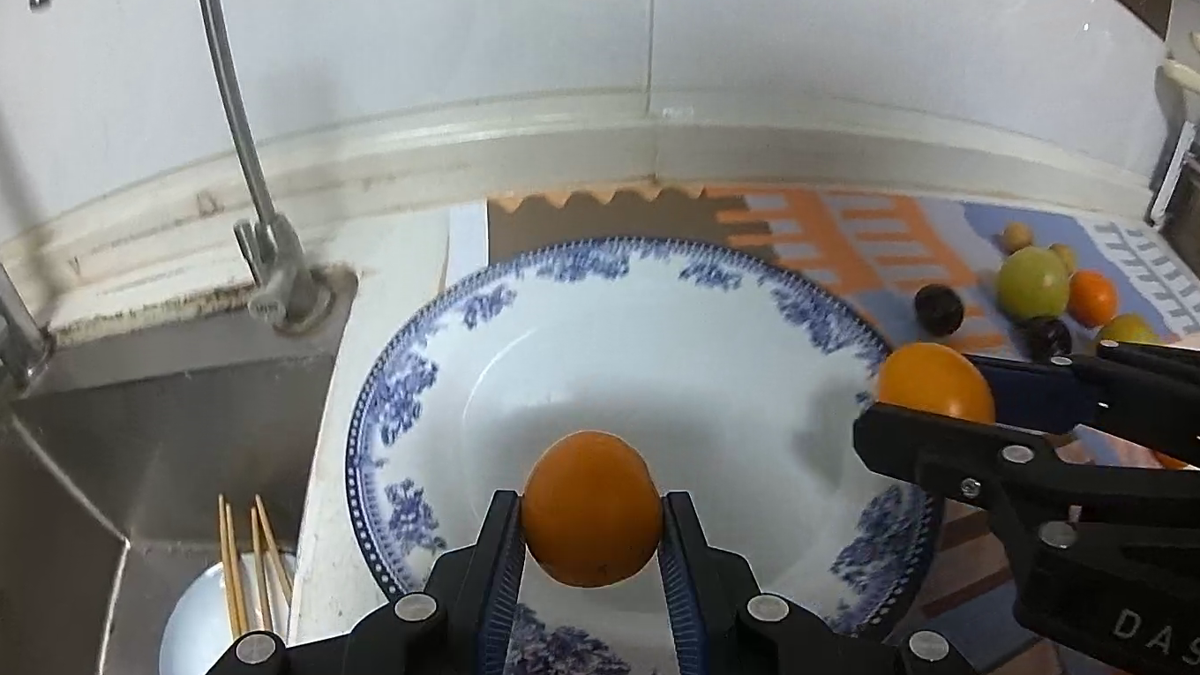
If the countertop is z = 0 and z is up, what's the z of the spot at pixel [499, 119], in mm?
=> 46 millimetres.
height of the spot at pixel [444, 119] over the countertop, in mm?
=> 50 millimetres.
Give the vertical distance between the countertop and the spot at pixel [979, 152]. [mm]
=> 34 millimetres.
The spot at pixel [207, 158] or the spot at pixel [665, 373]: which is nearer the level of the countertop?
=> The spot at pixel [665, 373].
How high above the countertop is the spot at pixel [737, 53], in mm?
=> 85 millimetres.
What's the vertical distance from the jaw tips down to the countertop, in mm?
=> 38 millimetres.
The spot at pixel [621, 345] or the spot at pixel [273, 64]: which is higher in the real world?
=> The spot at pixel [273, 64].
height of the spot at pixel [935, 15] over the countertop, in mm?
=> 139 millimetres.
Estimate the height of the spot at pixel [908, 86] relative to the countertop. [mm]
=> 76 millimetres.
